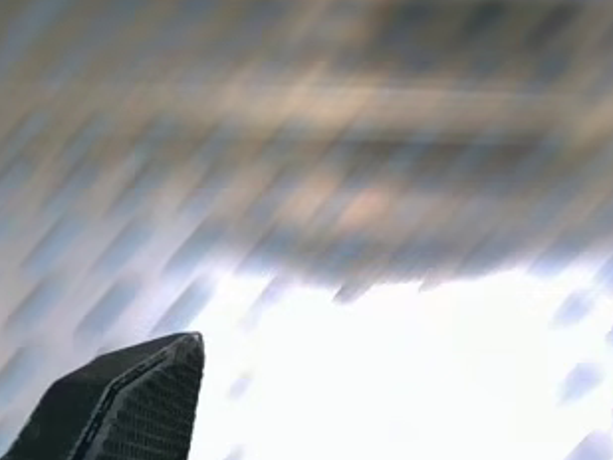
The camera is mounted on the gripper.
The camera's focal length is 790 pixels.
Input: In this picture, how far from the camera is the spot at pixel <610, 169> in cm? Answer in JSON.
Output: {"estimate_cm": 16.4}
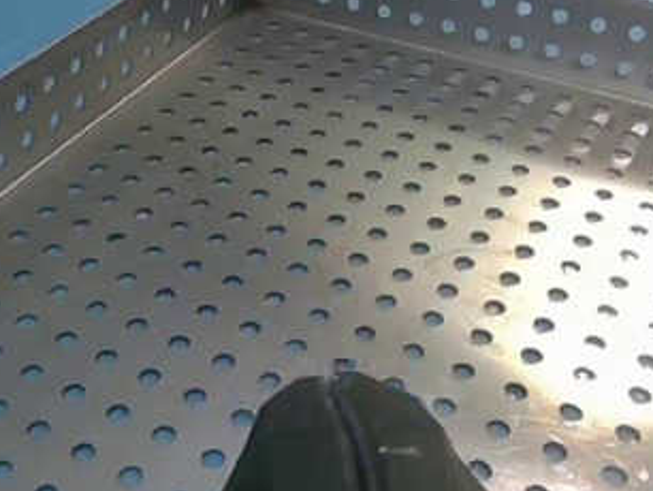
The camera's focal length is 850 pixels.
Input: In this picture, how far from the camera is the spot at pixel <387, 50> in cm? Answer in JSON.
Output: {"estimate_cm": 39.3}
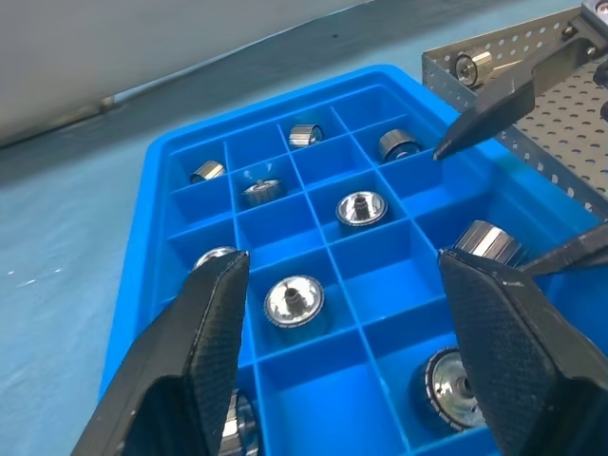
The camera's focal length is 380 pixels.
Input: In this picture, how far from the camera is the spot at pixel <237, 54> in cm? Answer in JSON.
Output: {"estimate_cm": 63.4}
